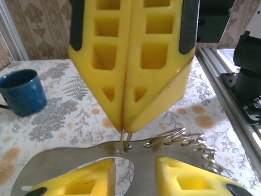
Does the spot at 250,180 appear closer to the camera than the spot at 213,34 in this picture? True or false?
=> false
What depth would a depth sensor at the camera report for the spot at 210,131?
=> It's about 14.2 inches away.
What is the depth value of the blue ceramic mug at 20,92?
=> About 15.6 inches from the camera.
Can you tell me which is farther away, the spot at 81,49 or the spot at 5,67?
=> That would be the spot at 5,67.
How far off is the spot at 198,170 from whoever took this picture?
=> 2.9 inches from the camera.
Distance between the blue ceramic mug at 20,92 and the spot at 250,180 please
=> My estimate is 18.3 inches.
